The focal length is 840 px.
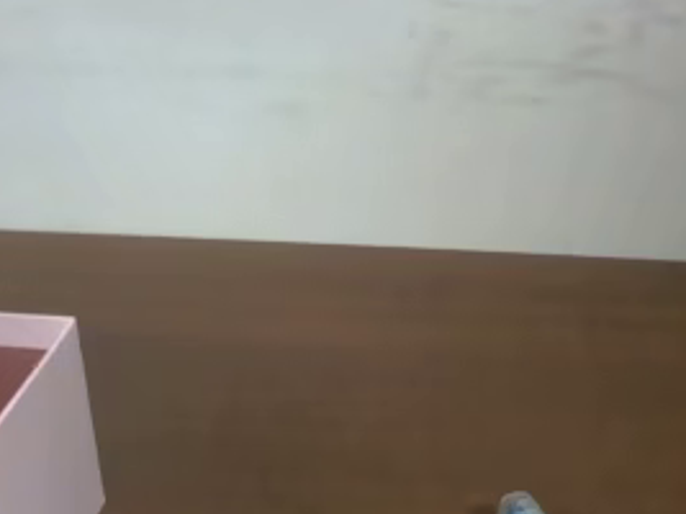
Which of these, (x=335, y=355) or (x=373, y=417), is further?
(x=335, y=355)

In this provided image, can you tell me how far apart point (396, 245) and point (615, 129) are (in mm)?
175

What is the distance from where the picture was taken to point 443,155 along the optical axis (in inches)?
23.71

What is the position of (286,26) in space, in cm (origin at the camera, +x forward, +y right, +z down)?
(57.3, -3.7, -15.2)

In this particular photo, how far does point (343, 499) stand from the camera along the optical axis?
1.215ft

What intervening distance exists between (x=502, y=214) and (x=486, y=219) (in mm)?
12

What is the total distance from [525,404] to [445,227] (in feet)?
0.68

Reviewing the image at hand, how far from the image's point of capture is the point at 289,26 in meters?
0.57

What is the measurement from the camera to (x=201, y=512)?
36.2cm

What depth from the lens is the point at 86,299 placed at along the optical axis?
0.55 m

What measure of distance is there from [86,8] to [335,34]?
168 mm

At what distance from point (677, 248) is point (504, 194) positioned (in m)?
0.14

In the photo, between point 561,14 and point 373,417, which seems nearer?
point 373,417

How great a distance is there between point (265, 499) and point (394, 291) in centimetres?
22.7

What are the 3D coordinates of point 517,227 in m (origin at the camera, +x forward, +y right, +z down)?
(0.621, 0.130, -0.021)

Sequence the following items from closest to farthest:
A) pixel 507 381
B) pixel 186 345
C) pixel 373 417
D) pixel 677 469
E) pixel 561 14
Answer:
pixel 677 469
pixel 373 417
pixel 507 381
pixel 186 345
pixel 561 14

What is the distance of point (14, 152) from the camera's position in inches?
24.60

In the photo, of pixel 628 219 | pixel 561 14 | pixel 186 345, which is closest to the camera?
pixel 186 345

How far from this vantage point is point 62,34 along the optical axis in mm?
587

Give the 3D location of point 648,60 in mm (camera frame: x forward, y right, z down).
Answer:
(563, 204, -130)

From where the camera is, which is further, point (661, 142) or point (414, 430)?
point (661, 142)

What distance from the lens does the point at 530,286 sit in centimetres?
57.6

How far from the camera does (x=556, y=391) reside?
0.46m
